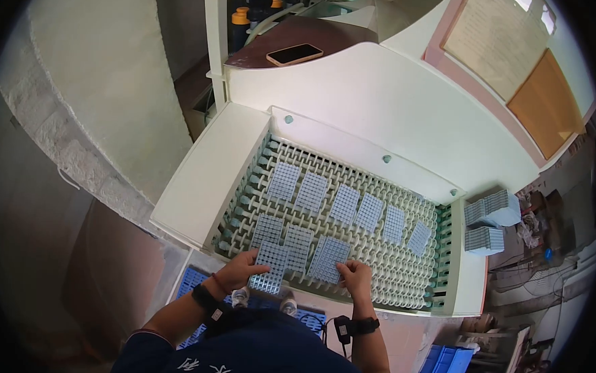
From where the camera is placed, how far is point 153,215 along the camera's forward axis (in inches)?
15.41

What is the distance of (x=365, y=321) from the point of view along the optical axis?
0.367 meters

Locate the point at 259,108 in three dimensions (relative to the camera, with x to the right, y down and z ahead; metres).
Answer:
(-0.111, -0.223, 0.563)

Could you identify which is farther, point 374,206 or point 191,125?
point 191,125

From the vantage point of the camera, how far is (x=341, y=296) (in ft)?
1.610

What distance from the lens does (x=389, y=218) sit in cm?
59.6

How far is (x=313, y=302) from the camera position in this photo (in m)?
1.315

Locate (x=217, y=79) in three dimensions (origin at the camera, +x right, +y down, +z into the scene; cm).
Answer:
(-25.0, -33.5, 55.4)

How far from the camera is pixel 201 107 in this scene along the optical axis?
3.210 ft

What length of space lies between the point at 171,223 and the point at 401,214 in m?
0.655

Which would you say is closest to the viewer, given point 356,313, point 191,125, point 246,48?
point 356,313

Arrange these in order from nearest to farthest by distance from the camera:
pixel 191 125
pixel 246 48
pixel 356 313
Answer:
pixel 356 313
pixel 246 48
pixel 191 125

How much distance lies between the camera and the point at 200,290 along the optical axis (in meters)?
0.356

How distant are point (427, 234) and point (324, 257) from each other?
388 mm

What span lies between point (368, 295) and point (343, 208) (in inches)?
10.20

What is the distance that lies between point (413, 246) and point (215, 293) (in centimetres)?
57.9

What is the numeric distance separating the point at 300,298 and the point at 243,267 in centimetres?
106.1

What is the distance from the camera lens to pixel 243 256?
1.405 feet

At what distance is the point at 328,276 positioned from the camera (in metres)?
0.482

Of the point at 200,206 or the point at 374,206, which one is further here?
the point at 374,206

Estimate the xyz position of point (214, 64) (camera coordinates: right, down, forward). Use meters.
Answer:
(-0.251, -0.369, 0.513)

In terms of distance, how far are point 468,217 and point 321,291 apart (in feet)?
1.813
